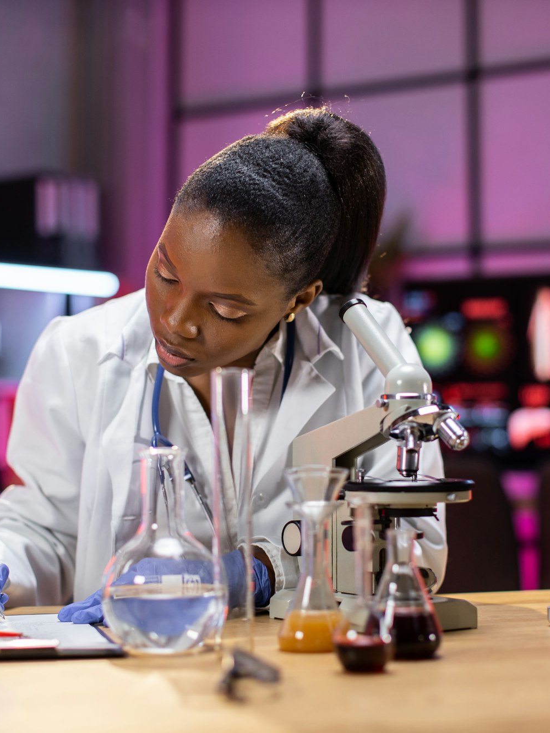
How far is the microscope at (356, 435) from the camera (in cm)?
125.5
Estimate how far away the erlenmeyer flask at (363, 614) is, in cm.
101.8
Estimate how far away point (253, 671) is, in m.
0.961
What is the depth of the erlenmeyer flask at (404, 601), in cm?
106.9
